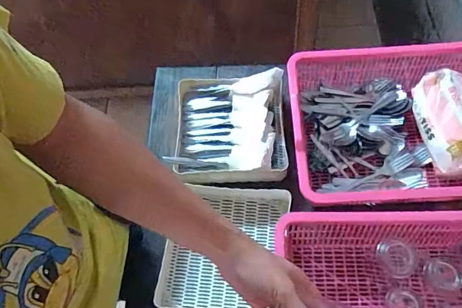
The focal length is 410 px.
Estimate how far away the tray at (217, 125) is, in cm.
80.1
